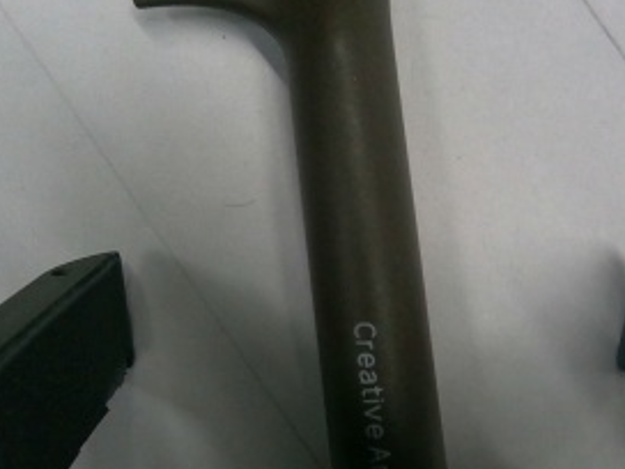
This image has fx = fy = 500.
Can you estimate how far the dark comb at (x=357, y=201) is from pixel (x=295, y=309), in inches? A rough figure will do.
Roughly 1 inch
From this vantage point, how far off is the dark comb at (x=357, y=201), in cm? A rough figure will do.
Roughly 8 centimetres
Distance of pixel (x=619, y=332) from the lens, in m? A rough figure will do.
Roughly 0.09 metres
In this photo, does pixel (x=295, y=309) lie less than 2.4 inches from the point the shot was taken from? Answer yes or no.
No
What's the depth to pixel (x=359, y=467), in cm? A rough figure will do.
Roughly 7 centimetres
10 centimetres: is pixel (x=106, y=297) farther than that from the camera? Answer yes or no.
No
